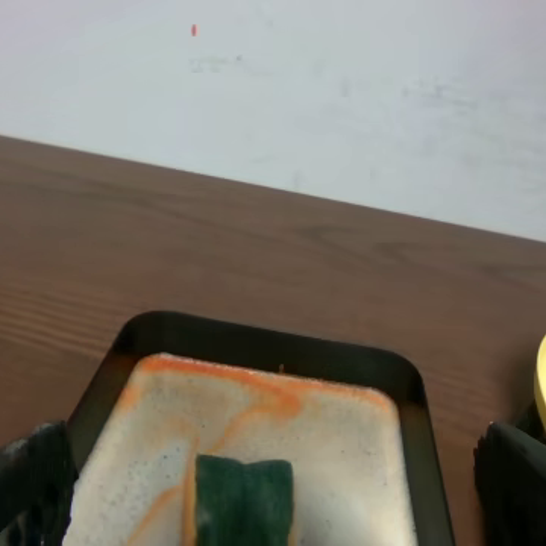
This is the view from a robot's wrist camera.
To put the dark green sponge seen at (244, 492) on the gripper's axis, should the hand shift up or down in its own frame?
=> down
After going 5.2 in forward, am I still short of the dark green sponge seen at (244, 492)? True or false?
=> false
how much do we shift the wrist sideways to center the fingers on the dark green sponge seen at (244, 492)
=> 1.4 cm to the left
